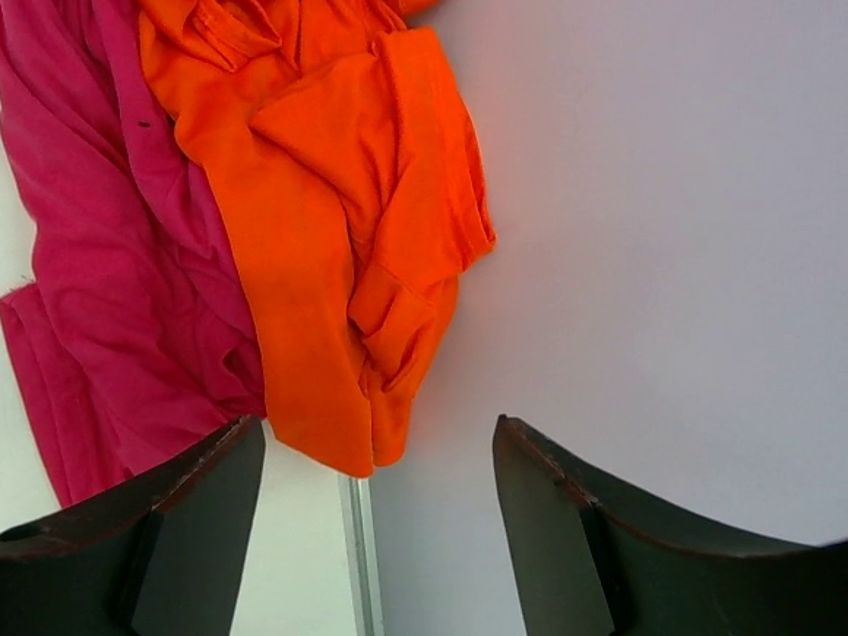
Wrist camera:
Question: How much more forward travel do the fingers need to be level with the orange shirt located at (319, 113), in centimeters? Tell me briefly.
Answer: Approx. 22.8 cm.

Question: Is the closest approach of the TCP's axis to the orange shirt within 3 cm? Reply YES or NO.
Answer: NO.

